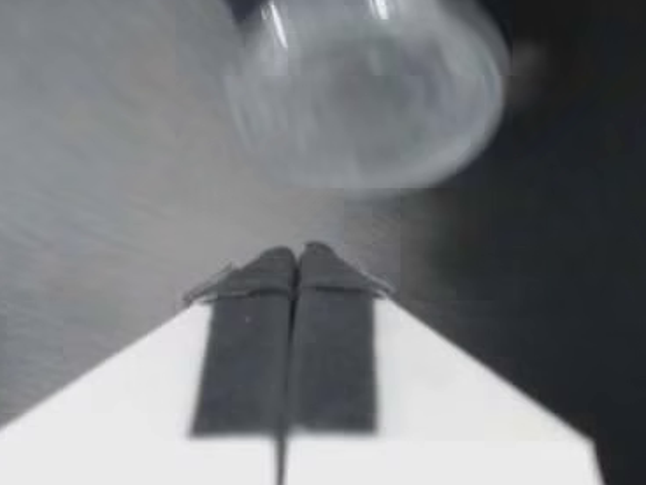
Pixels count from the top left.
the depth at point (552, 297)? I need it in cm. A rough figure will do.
22 cm
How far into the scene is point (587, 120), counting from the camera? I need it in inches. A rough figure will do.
9 in
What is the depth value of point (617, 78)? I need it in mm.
226 mm
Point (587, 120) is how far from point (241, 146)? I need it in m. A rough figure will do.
0.07 m
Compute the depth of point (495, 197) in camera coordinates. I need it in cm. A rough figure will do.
23 cm
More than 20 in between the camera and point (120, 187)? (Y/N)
N
